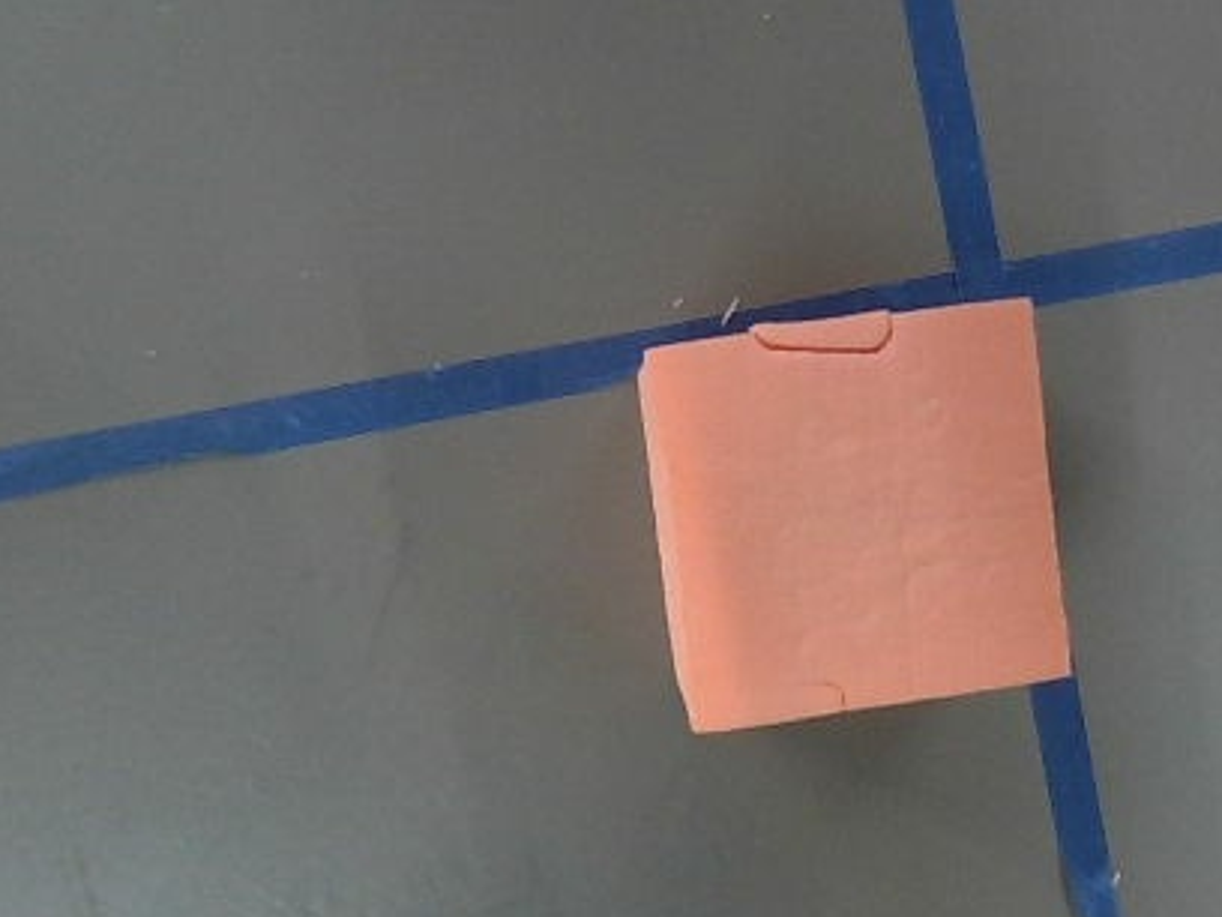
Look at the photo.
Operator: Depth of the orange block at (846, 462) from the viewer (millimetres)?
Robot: Its depth is about 212 millimeters.
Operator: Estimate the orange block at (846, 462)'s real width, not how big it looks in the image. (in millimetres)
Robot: I'd estimate 61 millimeters.
